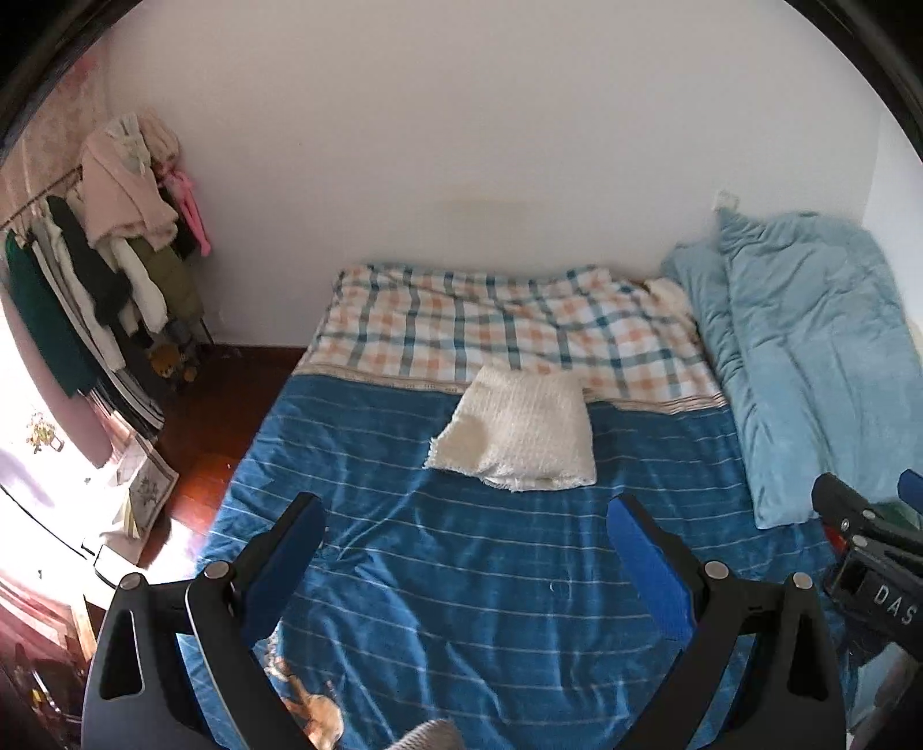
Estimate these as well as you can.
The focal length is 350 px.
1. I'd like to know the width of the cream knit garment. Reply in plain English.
The cream knit garment has a width of 290 mm.
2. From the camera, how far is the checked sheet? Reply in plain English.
The checked sheet sits 956 mm from the camera.
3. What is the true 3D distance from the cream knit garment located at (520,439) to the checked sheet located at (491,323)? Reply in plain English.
The distance of the cream knit garment from the checked sheet is about 392 mm.
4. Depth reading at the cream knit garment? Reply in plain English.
The distance between the camera and the cream knit garment comes out to 680 mm.
